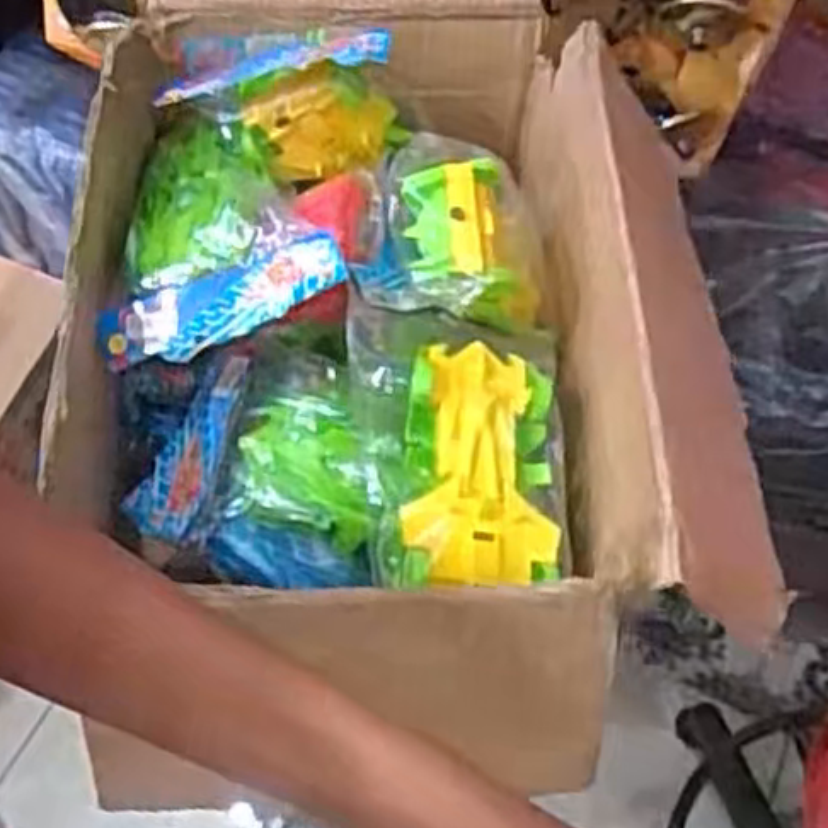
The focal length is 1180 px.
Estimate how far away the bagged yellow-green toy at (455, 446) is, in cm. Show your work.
Endpoints: (454, 322), (454, 588)
Actual size ~ 15.9 cm
Size in the image = 588 - 322 = 266 px
Depth = focal length * actual size / size in the image = 1180 * 15.9 / 266 = 70.5 cm
